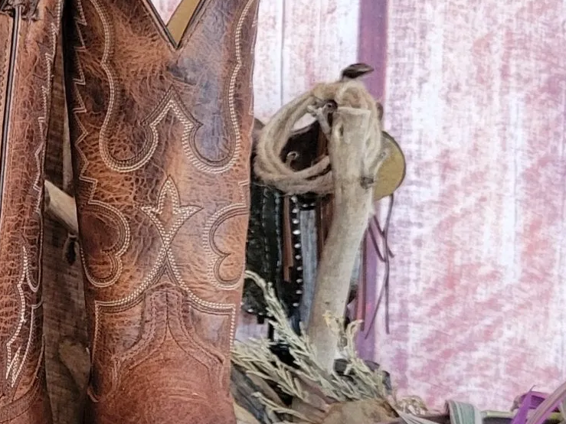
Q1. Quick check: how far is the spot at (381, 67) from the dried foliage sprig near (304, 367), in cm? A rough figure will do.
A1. 23 centimetres.

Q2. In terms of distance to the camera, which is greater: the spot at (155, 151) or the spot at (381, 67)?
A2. The spot at (381, 67).

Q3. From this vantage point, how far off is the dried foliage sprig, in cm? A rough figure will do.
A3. 97 centimetres.

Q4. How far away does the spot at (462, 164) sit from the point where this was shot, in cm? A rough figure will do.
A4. 111 centimetres.

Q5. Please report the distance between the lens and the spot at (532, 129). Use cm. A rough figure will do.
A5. 110 centimetres.

